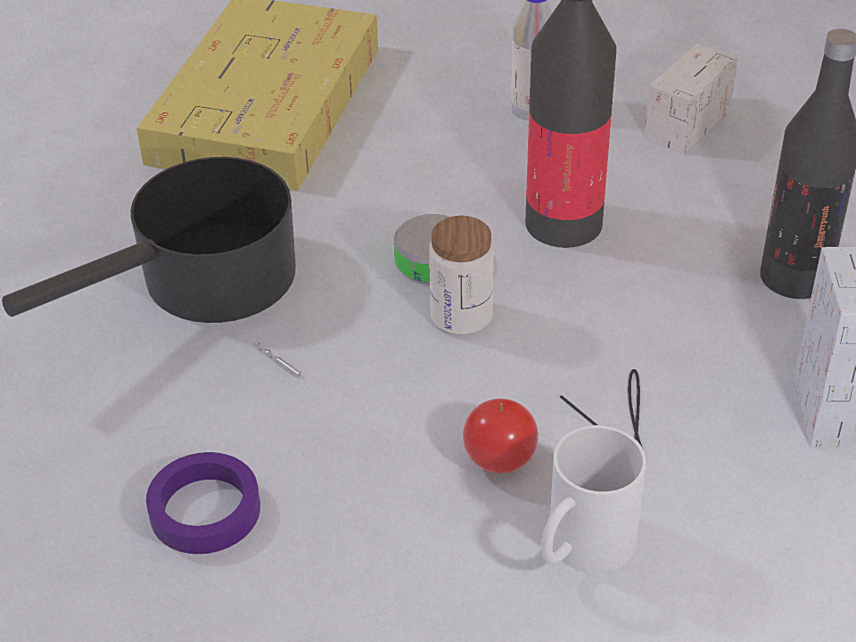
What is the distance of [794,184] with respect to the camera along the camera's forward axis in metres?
1.497

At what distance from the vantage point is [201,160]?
1632 millimetres

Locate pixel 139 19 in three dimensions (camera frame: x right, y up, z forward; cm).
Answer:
(-39.5, 41.3, 203.0)

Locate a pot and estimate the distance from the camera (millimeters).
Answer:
[197,224], 1684 millimeters

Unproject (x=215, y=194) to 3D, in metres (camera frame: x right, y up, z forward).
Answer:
(-0.239, 0.142, 1.665)

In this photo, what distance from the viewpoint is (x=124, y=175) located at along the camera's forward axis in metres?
1.771

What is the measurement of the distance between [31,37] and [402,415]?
876 millimetres

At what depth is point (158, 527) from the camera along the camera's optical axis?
4.420 ft

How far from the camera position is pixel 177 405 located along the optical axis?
4.884ft

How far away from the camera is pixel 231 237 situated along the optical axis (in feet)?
5.495

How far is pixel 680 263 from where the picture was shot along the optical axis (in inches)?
64.35

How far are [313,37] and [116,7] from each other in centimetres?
33.9

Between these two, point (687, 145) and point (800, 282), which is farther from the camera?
point (687, 145)

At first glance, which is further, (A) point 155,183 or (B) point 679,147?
(B) point 679,147

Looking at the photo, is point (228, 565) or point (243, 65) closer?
point (228, 565)

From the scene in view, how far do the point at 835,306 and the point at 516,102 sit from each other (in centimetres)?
61.7

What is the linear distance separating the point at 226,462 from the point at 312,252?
340mm

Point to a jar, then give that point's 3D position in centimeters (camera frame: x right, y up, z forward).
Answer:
(461, 275), at (3.4, 4.6, 149.3)

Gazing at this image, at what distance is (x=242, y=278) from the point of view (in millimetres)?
1543
